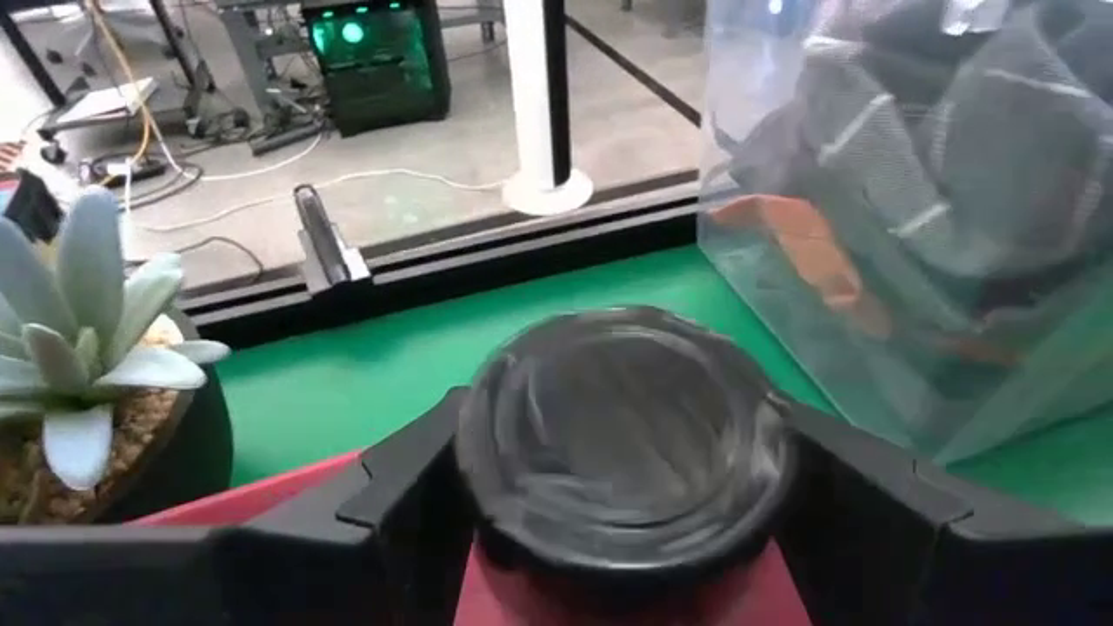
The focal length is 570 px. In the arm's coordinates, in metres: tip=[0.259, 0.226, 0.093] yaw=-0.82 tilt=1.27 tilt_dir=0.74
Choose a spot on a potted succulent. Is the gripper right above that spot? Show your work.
Potted succulent: pixel (79, 348)
Where the gripper would land: (614, 416)
Offset right in the picture ≈ -0.110 m
Offset up in the picture ≈ 0.012 m
Picture right, in the arm's axes = (cos(yaw), sin(yaw)) = (cos(-0.82), sin(-0.82)) = (0.682, -0.731)
Picture up, in the arm's axes = (-sin(yaw), cos(yaw)) = (0.731, 0.682)
Move = offset right × picture right + offset up × picture up = -0.110 × (0.682, -0.731) + 0.012 × (0.731, 0.682) = (-0.066, 0.089) m
New position = tip + move = (0.259, 0.226) + (-0.066, 0.089) = (0.193, 0.315) m
Length of the move = √((-0.066)² + 0.089²) = 0.111 m
Lined up (within 0.02 m)? 0.111 ≥ 0.02, so no
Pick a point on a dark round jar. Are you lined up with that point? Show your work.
Dark round jar: pixel (619, 433)
Where the gripper would land: (614, 416)
Offset right in the picture ≈ -0.003 m
Offset up in the picture ≈ -0.025 m
Picture right, in the arm's axes = (cos(yaw), sin(yaw)) = (cos(-0.82), sin(-0.82)) = (0.682, -0.731)
Picture up, in the arm's axes = (-sin(yaw), cos(yaw)) = (0.731, 0.682)
Move = offset right × picture right + offset up × picture up = -0.003 × (0.682, -0.731) + (-0.025) × (0.731, 0.682) = (-0.020, -0.015) m
New position = tip + move = (0.259, 0.226) + (-0.020, -0.015) = (0.239, 0.211) m
Length of the move = √((-0.020)² + (-0.015)²) = 0.025 m
Lined up (within 0.02 m)? 0.025 ≥ 0.02, so no
